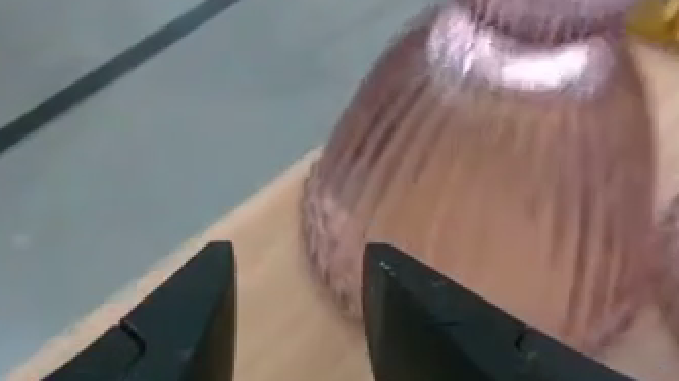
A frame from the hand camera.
The distance from the camera to pixel x=174, y=37 is 181 cm.
Pixel x=90, y=145 lies at roughly 155 cm from the camera.
From the lens, pixel x=378, y=377 is about 10 cm away.
Seen from the camera, pixel x=294, y=219 lies at a depth of 15 cm.
The distance from the camera to pixel x=172, y=221 comes out to 141 cm.
The estimated depth of pixel x=11, y=282 from the camera is 129 cm.
Pixel x=259, y=208 lies at roughly 15 cm from the camera.
Going straight from pixel x=172, y=221 to pixel x=259, y=208 covers 131 cm.
